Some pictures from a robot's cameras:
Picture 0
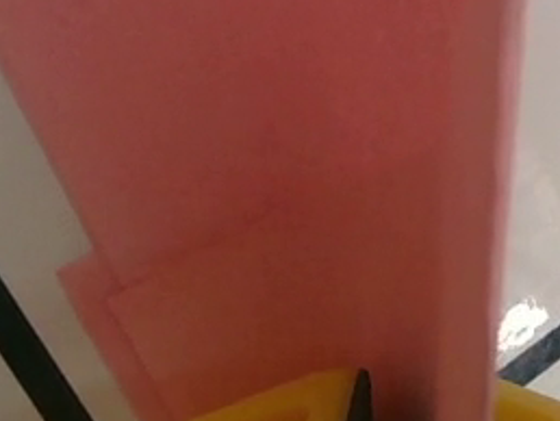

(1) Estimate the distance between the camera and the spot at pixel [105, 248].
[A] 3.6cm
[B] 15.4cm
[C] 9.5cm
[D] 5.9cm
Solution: C
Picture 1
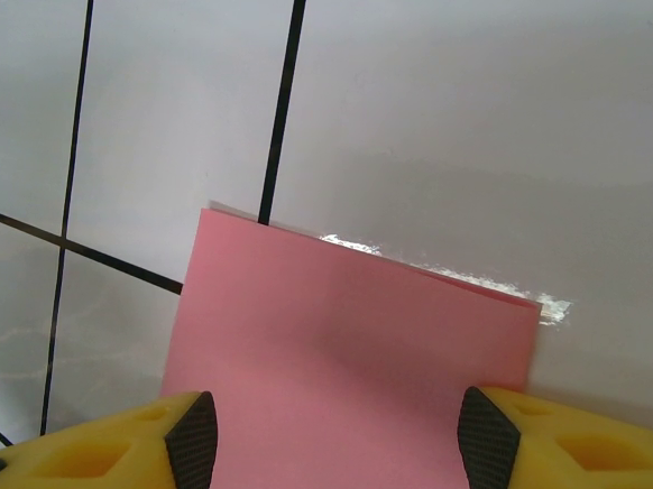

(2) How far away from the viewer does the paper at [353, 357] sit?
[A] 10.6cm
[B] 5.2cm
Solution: A
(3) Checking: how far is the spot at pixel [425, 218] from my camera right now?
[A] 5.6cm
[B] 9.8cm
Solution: B
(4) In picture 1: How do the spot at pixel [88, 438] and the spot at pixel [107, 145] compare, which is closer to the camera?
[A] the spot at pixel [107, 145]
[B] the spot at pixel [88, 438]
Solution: B
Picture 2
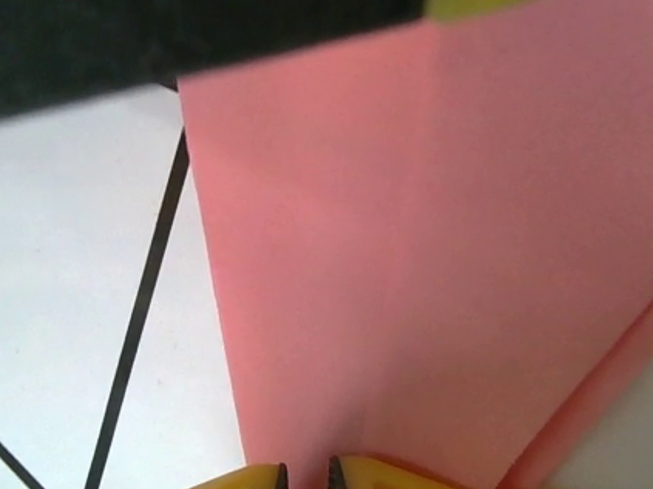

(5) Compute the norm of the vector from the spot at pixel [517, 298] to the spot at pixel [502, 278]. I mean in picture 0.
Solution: 0.4cm
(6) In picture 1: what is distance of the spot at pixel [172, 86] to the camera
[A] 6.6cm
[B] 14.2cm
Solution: B
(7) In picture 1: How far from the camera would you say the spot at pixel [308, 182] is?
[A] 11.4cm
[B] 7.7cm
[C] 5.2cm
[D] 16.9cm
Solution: A
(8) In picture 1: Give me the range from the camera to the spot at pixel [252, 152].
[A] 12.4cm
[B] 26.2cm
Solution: A
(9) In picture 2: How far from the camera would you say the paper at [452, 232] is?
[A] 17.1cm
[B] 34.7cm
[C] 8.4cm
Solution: C
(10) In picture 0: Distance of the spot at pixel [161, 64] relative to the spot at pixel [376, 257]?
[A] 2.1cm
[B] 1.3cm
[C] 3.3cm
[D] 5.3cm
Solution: C
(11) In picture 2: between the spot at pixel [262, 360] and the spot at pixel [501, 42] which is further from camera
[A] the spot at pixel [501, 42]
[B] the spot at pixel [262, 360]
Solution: B
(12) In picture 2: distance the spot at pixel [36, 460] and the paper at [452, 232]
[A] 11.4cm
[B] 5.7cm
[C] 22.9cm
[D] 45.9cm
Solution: A
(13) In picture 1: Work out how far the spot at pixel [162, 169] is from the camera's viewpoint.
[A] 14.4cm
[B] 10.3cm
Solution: A
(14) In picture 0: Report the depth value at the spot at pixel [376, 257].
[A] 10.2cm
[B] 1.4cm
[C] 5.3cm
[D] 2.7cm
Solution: A
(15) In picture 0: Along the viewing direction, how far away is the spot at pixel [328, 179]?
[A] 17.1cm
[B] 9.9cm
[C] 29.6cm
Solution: B
